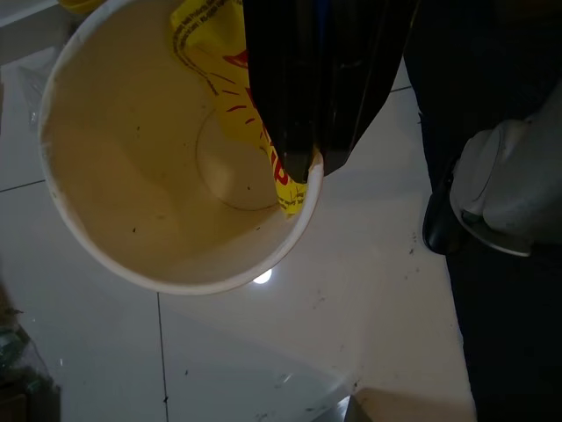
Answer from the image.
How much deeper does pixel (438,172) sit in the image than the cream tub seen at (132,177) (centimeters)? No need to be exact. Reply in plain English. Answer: The extra depth of pixel (438,172) over the cream tub seen at (132,177) is 45 cm.
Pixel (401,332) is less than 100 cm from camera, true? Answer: Yes
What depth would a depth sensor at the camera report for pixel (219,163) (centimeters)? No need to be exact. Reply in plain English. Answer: Pixel (219,163) lies at roughly 17 cm from the camera.
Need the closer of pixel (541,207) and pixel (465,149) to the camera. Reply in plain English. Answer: Of pixel (541,207) and pixel (465,149), the shallower in depth is pixel (541,207).
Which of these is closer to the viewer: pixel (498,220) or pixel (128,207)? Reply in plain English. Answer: Checking pixel (498,220) against pixel (128,207), the one with less depth is pixel (128,207).
